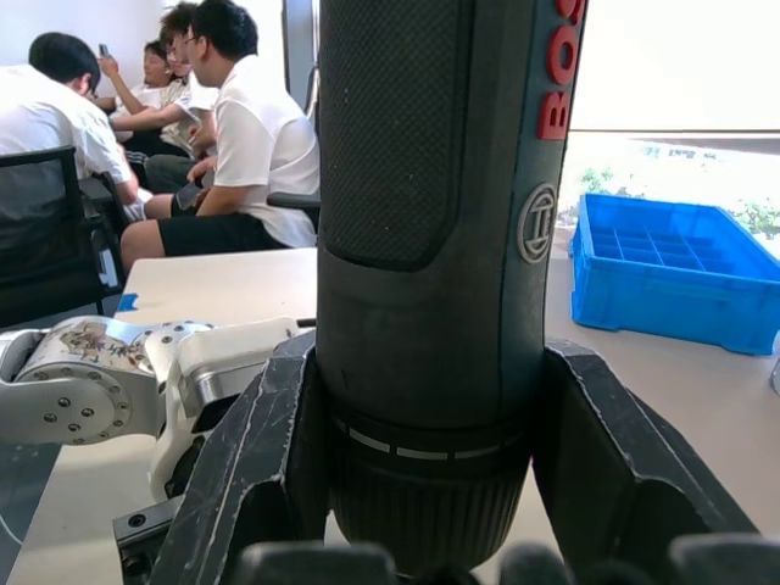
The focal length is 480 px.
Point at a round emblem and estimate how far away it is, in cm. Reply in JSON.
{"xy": [538, 218], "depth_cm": 6.4}
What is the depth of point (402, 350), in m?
0.07
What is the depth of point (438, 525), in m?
0.08
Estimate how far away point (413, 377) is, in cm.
6.8
